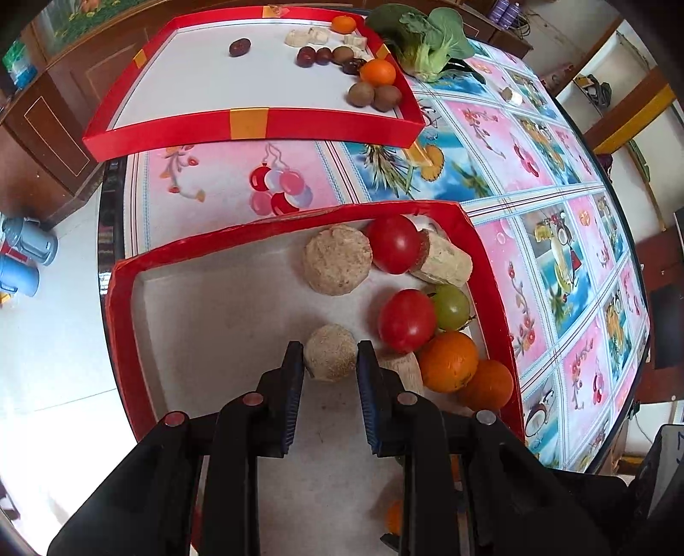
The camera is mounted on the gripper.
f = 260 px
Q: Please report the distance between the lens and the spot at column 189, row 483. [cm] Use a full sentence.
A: Seen from the camera, the spot at column 189, row 483 lies at a depth of 4.8 centimeters.
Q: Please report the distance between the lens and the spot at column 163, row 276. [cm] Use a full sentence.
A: Seen from the camera, the spot at column 163, row 276 lies at a depth of 12.6 centimeters.
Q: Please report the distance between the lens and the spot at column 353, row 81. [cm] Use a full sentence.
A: Seen from the camera, the spot at column 353, row 81 lies at a depth of 19.9 centimeters.
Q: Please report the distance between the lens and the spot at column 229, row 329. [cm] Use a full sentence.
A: Seen from the camera, the spot at column 229, row 329 lies at a depth of 12.8 centimeters.
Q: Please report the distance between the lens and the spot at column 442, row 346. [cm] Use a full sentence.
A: Seen from the camera, the spot at column 442, row 346 lies at a depth of 12.1 centimeters.
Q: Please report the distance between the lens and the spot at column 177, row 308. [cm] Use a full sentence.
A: Seen from the camera, the spot at column 177, row 308 lies at a depth of 12.5 centimeters.
